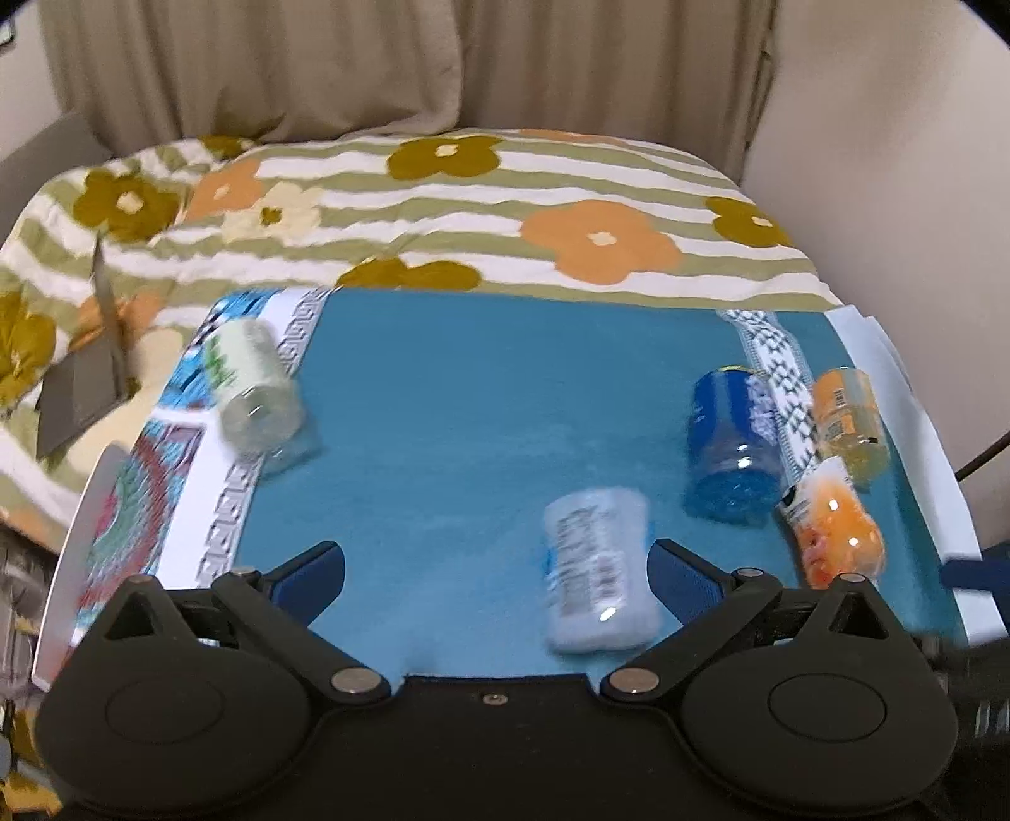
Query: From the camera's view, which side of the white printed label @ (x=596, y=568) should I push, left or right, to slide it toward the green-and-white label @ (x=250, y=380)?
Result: right
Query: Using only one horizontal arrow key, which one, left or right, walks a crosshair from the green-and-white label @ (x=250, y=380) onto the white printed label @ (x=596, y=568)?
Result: right
